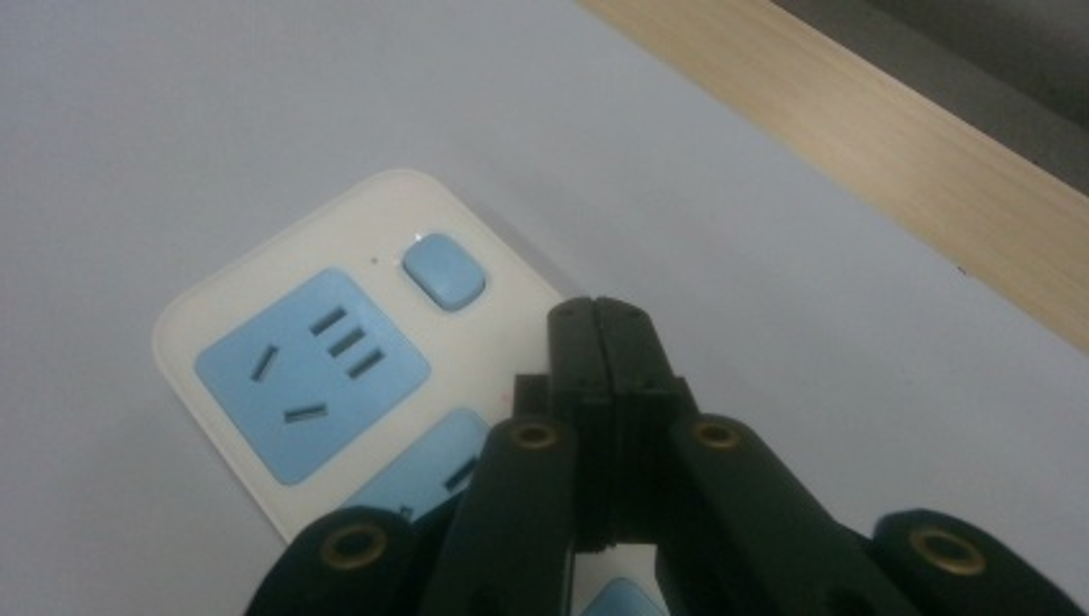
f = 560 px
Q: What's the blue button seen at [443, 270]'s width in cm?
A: 1.2cm.
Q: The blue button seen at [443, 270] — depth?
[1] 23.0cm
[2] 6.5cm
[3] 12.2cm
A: 3
